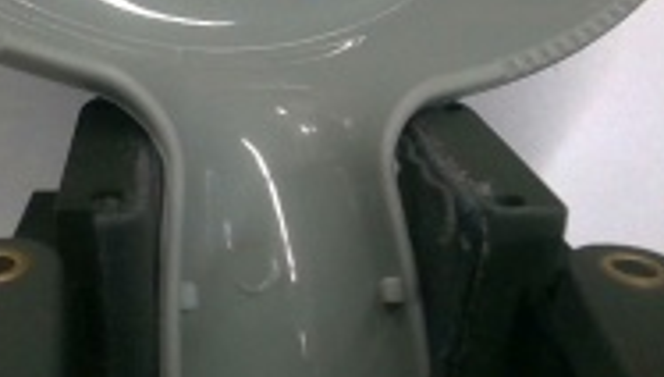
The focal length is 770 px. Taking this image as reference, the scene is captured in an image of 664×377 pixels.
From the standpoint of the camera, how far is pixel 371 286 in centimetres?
9.1

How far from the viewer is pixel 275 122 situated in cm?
9.7

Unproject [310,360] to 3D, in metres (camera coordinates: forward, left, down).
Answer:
(0.086, 0.003, 0.019)

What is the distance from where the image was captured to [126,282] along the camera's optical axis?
7.8 cm

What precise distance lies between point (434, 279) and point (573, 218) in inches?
4.23

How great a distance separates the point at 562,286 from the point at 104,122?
57 millimetres

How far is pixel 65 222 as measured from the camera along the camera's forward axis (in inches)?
3.02

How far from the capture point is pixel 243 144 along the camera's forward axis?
0.10 m

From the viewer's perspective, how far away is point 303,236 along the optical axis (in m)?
0.09

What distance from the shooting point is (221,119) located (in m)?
0.10

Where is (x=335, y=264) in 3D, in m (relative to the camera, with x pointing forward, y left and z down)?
(0.091, 0.000, 0.009)

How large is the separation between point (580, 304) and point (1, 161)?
11.6cm

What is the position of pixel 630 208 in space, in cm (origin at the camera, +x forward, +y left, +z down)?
(19.3, -6.9, 0.5)

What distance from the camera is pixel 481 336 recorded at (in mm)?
85

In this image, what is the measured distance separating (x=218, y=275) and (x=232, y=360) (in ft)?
0.03

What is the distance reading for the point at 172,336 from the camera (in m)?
0.08

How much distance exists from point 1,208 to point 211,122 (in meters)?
0.07
